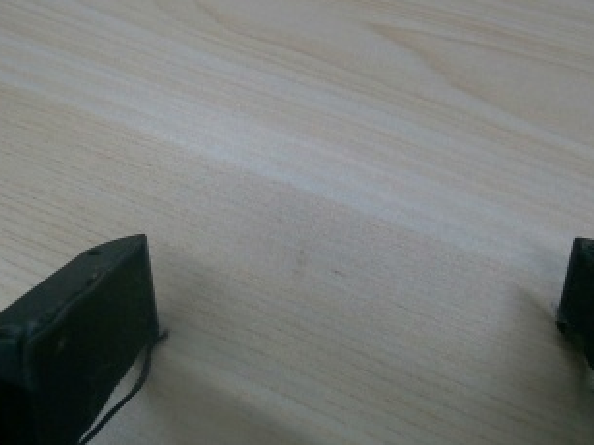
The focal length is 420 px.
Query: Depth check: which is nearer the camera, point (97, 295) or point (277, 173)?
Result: point (97, 295)
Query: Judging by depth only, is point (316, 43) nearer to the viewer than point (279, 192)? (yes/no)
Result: no
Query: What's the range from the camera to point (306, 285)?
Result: around 10.4cm
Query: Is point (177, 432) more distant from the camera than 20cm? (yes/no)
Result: no
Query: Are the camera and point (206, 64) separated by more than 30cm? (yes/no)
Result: no
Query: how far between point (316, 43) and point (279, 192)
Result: around 5.9cm
